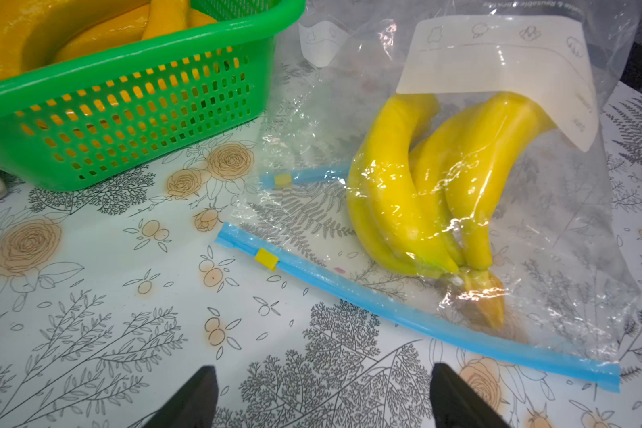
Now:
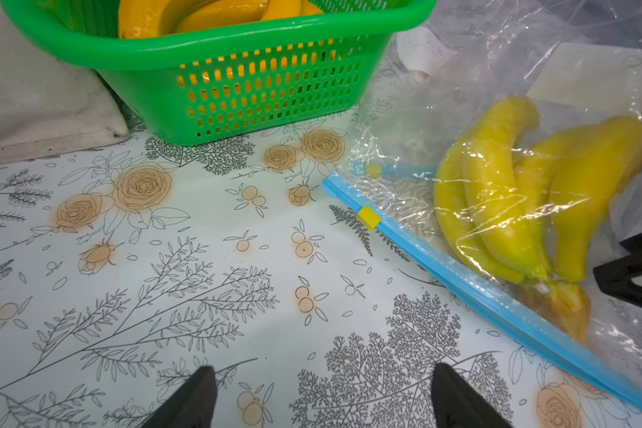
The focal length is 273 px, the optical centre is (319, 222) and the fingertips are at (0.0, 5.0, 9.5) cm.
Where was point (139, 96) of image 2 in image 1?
out of view
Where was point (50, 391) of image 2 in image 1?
out of view
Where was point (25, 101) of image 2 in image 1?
out of view
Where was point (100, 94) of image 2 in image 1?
out of view
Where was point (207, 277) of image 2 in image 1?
[105, 331]
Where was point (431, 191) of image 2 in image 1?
[345, 190]
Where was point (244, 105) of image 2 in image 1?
[133, 134]
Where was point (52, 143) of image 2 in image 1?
out of view
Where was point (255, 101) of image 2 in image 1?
[145, 127]
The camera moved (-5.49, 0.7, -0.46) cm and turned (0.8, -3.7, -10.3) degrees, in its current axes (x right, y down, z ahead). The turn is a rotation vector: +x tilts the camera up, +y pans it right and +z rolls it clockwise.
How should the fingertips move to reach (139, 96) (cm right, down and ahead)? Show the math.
Same point in image 1: out of view, so can't triangulate
Depth by eye ≈ 16.4 cm
Right of the camera ≈ -10.9 cm
Down from the camera ≈ -7.1 cm
Offset = (right, down, depth) − fingertips = (-10.9, -7.1, 16.4) − (0.0, 5.0, 9.5) = (-10.9, -12.1, 6.9) cm
If I closed now, would that point be between the fingertips? no
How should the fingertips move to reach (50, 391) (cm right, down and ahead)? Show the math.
Same point in image 1: out of view, so can't triangulate
Depth by eye ≈ 14.0 cm
Right of the camera ≈ -13.9 cm
Down from the camera ≈ 8.1 cm
Offset = (right, down, depth) − fingertips = (-13.9, 8.1, 14.0) − (0.0, 5.0, 9.5) = (-13.9, 3.1, 4.5) cm
If I closed now, would that point be between the fingertips? no
